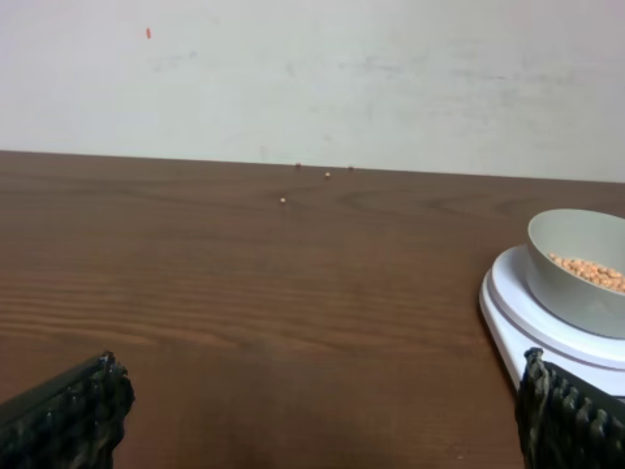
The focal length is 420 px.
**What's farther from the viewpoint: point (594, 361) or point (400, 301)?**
point (400, 301)

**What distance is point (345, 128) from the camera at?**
0.582 m

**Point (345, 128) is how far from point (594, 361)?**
0.410 m

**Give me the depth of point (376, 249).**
0.436 m

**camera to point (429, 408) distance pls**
0.277 m

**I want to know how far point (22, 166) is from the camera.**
0.567 m

